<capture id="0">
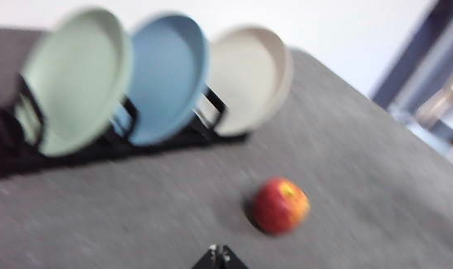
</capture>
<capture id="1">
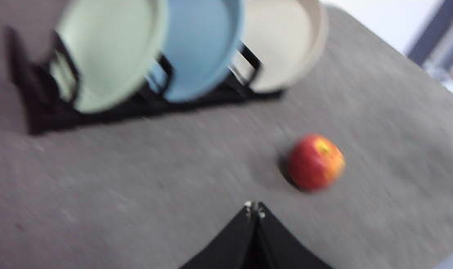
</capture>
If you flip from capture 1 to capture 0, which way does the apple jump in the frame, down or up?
down
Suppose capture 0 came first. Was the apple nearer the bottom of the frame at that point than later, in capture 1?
yes
